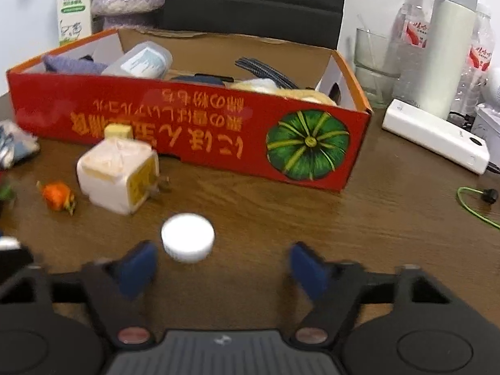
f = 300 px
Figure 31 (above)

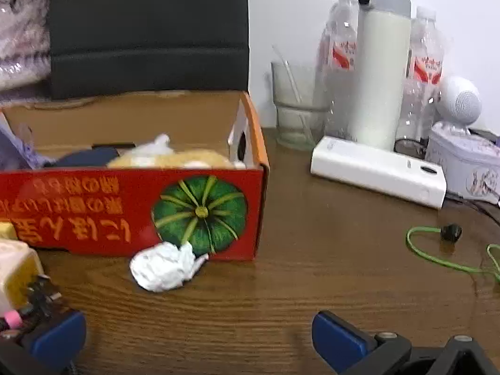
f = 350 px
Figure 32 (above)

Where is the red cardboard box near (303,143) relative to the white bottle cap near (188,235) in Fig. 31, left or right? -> Right.
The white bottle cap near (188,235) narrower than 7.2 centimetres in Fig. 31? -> Yep.
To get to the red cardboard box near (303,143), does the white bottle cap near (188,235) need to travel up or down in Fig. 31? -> Up.
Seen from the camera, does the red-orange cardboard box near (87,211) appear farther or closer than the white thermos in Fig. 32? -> Closer.
